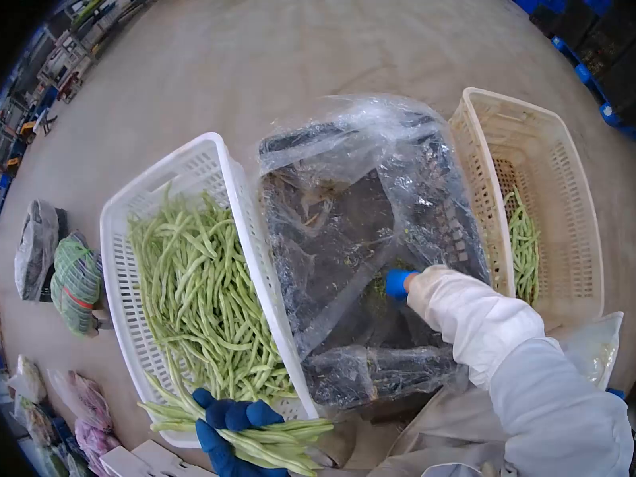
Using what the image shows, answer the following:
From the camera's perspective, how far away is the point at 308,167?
17.99 inches

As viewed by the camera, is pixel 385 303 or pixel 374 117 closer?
pixel 374 117

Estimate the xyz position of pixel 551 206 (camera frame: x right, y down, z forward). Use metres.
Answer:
(0.761, -0.123, 0.525)

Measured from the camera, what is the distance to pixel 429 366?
343 mm

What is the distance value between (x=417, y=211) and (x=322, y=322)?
297 mm

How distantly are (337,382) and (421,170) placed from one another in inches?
16.52

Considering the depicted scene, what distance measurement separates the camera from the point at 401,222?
51.4 cm

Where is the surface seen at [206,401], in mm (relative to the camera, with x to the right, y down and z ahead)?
(-109, 149, 175)

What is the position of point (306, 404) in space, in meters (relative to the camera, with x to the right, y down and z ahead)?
(-0.025, 0.266, 0.330)

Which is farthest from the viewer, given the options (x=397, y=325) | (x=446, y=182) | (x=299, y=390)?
(x=397, y=325)

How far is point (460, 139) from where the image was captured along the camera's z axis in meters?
0.50

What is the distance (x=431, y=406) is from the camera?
40.7 centimetres

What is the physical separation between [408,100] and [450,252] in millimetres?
332

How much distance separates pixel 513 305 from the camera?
207 millimetres

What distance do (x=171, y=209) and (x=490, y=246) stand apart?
2.566 ft

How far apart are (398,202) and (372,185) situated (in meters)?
0.08

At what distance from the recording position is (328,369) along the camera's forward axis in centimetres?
37.0

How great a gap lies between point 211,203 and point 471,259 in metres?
0.65

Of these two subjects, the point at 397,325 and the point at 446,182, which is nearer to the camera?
the point at 446,182

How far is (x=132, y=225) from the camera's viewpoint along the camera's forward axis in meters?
0.51

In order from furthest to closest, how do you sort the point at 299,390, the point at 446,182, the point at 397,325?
the point at 397,325, the point at 446,182, the point at 299,390

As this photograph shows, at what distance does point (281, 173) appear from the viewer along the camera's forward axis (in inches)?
17.44

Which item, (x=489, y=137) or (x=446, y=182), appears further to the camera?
(x=489, y=137)
